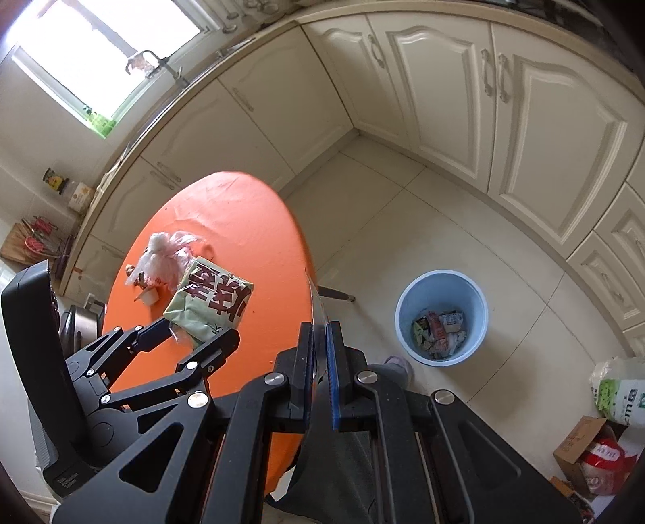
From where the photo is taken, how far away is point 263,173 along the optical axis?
3.849ft

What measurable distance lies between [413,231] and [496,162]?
0.451 m

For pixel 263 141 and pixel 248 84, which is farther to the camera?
pixel 263 141

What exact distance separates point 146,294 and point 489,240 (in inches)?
42.01

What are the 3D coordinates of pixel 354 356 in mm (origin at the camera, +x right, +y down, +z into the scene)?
(15, 38, 98)

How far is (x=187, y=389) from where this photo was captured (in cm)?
10.0

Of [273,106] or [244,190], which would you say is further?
[273,106]

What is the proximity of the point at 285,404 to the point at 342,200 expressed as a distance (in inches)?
46.47

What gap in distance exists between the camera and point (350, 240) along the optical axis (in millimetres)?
1080

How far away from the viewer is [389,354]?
2.693ft

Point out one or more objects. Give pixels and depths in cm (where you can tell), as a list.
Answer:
- thin snack pouch (318, 319)
- blue bin (441, 319): 74.8 cm

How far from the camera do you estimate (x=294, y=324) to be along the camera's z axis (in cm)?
21.2

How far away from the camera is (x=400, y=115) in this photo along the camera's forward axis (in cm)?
85.9

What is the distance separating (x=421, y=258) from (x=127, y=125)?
5.712ft

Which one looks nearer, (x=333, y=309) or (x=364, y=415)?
(x=364, y=415)

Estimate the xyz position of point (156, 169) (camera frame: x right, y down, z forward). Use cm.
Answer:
(-69.1, -41.2, 84.3)

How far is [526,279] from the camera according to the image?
67.8 cm

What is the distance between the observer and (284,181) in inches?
50.07
